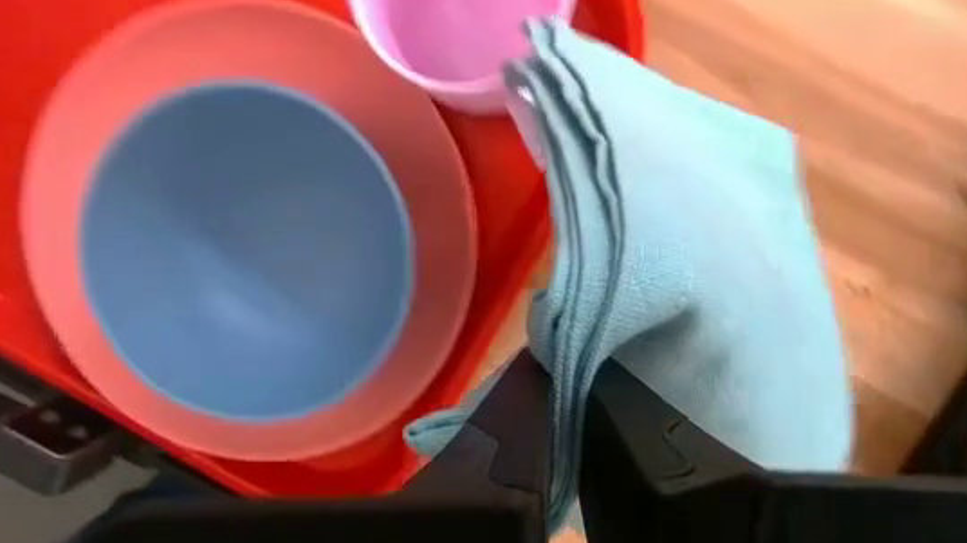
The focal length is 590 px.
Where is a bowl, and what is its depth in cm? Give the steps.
Position in the image: (246, 233)
Opposite edges: (247, 82), (247, 421)
Size in pixels = 421 - 82 = 339 px
Physical size: about 17.3 cm
Distance = focal length * physical size / size in pixels = 590 * 17.3 / 339 = 30.1 cm
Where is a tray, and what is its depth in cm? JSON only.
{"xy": [17, 2], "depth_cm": 32.9}
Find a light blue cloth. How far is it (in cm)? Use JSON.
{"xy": [688, 293], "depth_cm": 10.5}
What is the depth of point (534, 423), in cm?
7.3
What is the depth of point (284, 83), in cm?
31.6
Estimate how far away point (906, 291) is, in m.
0.316
